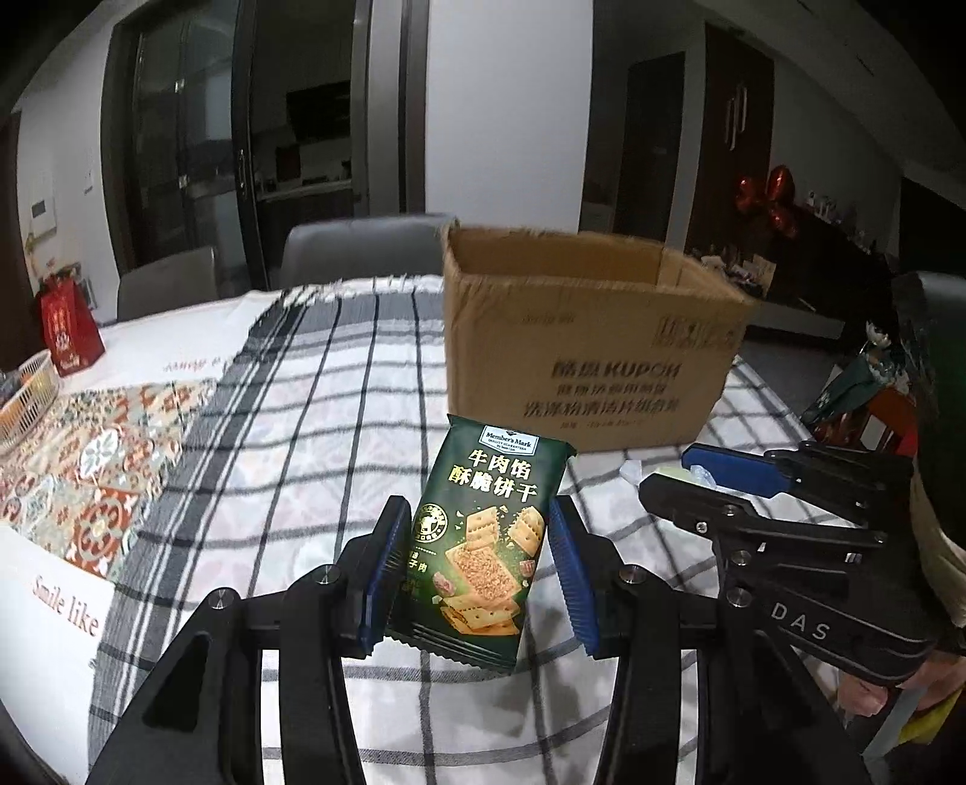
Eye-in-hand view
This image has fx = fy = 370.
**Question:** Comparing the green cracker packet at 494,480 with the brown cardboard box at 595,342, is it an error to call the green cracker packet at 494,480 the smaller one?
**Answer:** no

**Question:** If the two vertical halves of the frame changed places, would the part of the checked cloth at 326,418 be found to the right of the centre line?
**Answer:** yes

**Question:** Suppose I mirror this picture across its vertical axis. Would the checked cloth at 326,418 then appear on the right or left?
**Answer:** right

